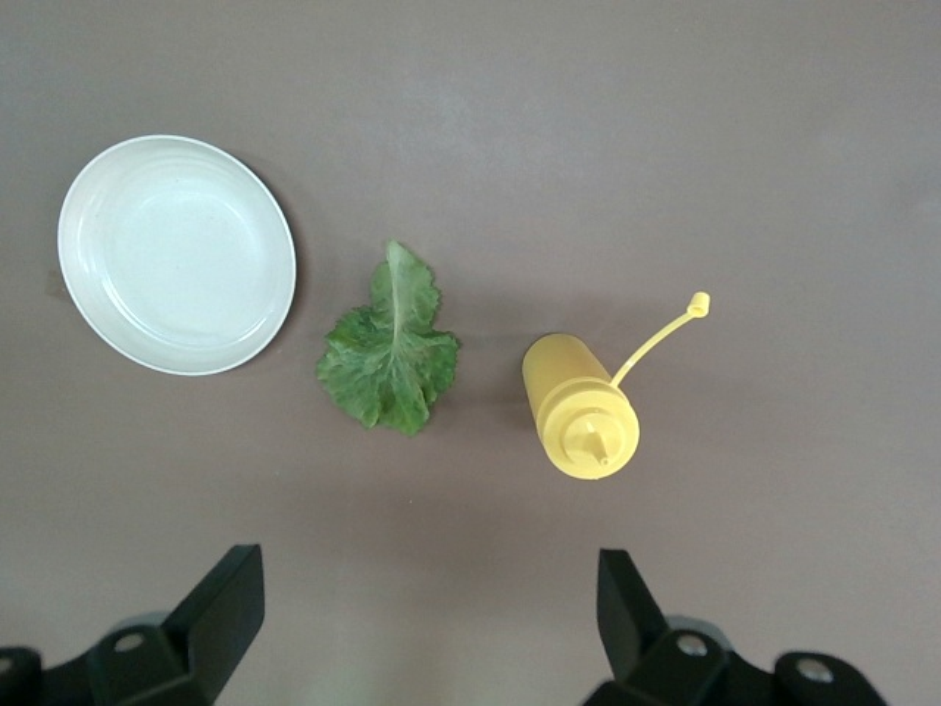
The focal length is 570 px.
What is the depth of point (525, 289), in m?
0.500
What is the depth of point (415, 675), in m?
0.605
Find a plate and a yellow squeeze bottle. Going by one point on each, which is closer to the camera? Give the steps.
Plate: pixel (178, 249), depth ≈ 48.9 cm
Yellow squeeze bottle: pixel (585, 419), depth ≈ 34.9 cm
Comparison: 34.9 < 48.9
Closer to the camera: yellow squeeze bottle
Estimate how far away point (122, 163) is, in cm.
46.0
